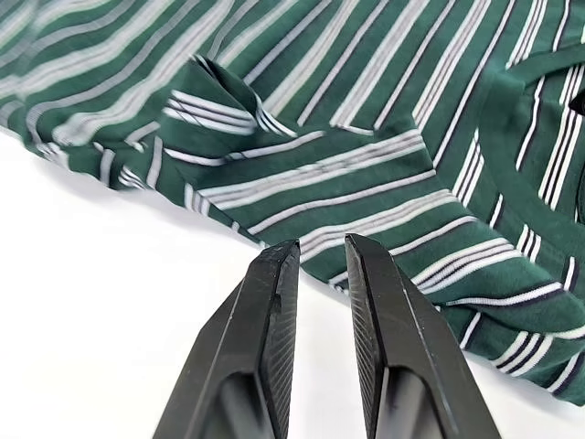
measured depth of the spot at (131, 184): 17.1 cm
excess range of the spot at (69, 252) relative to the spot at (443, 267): 2.4 cm
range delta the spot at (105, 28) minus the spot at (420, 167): 3.8 cm
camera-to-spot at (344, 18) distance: 19.0 cm
